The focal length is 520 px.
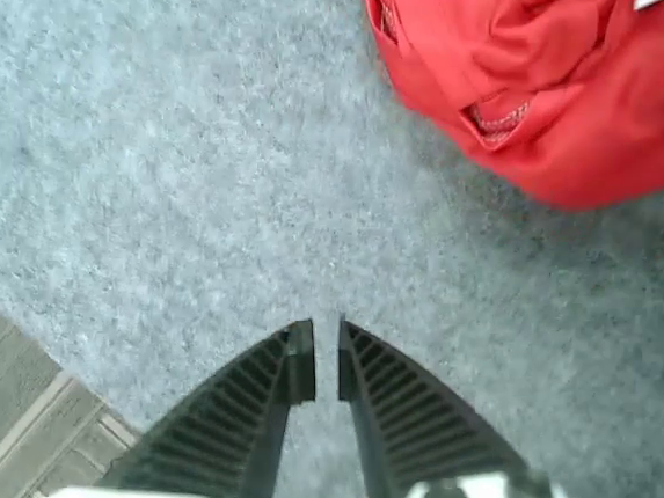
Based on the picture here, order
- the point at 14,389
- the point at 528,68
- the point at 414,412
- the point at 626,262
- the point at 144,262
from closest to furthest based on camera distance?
the point at 414,412, the point at 528,68, the point at 626,262, the point at 144,262, the point at 14,389

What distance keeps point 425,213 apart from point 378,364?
0.436ft

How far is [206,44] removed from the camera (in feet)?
0.782

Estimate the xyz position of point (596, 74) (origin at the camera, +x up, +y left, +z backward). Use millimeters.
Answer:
(62, -93, -183)

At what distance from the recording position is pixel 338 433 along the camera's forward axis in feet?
0.841

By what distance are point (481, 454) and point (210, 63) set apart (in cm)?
21.0

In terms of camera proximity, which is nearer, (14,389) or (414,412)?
(414,412)

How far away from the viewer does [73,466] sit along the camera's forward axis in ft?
3.583

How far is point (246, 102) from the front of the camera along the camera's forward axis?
0.240 metres

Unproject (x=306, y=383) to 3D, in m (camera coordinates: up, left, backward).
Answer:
(-0.032, 0.006, -0.123)

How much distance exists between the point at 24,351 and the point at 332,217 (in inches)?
43.31

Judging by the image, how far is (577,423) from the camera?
240 mm

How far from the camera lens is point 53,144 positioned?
0.252 metres

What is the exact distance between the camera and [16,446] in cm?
110.4

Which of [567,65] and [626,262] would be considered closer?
[567,65]

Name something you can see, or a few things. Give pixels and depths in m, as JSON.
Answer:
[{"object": "red shirt", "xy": [553, 73], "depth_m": 0.195}]

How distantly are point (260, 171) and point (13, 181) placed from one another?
121 mm

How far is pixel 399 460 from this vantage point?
86 millimetres
